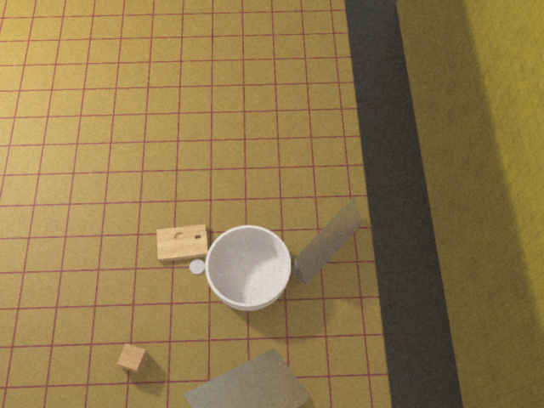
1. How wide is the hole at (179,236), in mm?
14 millimeters
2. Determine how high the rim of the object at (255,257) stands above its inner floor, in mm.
42 millimeters
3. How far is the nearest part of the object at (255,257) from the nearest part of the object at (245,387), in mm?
56 millimeters
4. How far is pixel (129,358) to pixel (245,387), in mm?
164 millimeters
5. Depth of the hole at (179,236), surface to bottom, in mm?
3 millimeters
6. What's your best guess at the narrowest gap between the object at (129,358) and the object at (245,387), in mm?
87 millimeters
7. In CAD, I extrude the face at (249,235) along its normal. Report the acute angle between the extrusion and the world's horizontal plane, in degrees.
9°
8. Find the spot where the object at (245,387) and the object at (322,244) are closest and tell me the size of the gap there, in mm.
101 millimeters
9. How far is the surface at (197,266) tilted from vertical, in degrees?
90°
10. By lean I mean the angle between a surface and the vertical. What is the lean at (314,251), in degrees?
21°
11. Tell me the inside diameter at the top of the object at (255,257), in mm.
112 millimeters
